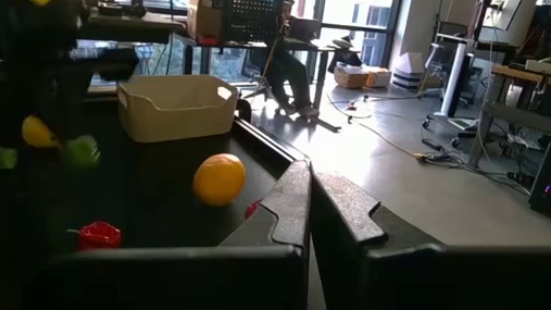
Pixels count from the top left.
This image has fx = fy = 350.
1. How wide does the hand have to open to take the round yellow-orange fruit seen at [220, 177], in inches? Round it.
about 2 in
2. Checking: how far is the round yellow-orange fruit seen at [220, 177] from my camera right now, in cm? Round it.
about 40 cm
